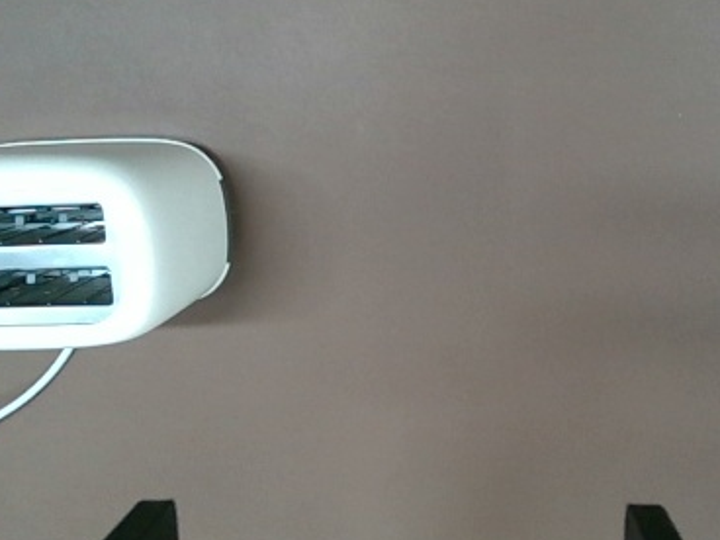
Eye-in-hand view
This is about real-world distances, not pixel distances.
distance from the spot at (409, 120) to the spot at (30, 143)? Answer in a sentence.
It comes to 31.7cm.
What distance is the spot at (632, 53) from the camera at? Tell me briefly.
About 58.4cm.
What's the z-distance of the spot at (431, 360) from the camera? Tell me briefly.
66.1cm, roughly.
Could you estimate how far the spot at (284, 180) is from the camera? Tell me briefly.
Depth: 64.5cm.
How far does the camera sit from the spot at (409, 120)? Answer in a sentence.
I'd estimate 62.0cm.
